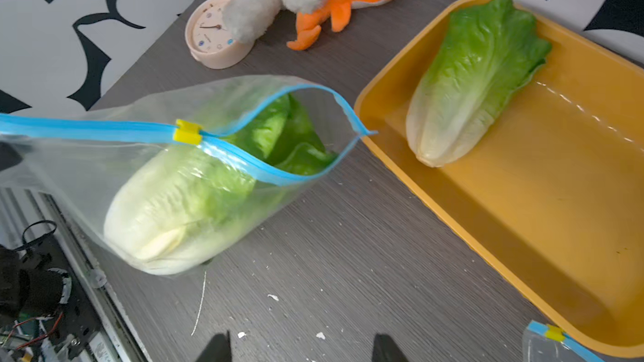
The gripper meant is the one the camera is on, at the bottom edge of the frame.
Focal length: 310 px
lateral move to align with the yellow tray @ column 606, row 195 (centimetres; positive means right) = 32.6
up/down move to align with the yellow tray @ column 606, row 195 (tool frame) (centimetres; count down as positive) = 8.6
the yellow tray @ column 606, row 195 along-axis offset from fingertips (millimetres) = 235
